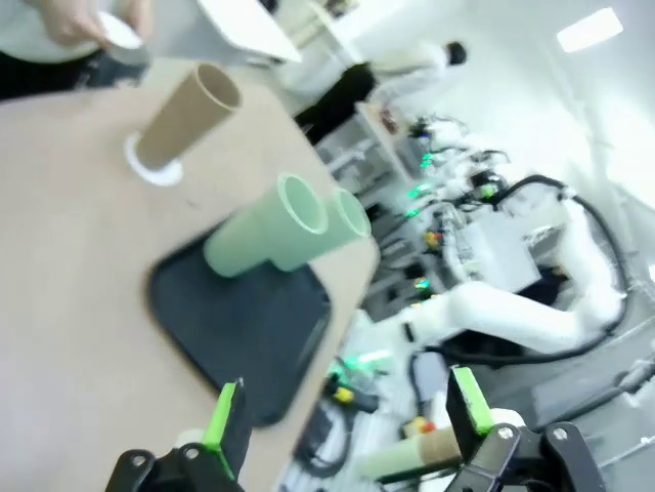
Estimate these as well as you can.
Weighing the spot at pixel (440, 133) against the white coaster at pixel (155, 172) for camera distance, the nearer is the white coaster at pixel (155, 172).
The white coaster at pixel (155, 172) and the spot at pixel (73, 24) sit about 0.281 metres from each other.
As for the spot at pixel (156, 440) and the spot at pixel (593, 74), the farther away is the spot at pixel (593, 74).
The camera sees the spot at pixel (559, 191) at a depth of 0.825 metres.
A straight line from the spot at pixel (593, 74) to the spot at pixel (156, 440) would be 3.832 metres long.
